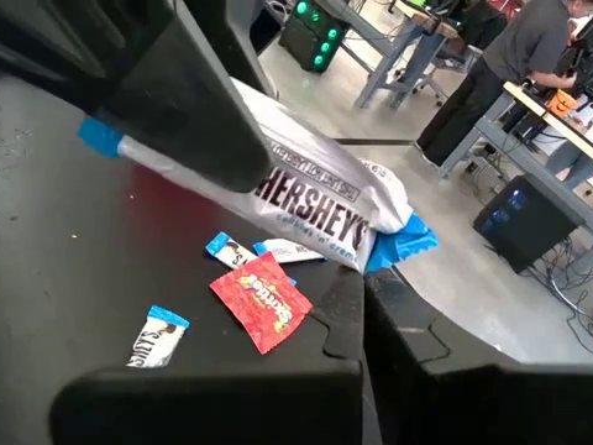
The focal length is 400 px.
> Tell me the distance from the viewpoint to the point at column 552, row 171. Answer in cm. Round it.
Around 286 cm.
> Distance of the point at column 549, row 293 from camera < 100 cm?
nope
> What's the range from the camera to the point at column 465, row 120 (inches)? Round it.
Roughly 120 in.
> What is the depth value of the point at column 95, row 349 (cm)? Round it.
30 cm or so.
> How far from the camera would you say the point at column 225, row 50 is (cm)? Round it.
The point at column 225, row 50 sits about 13 cm away.
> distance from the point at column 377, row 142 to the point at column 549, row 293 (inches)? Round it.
Around 64 in.
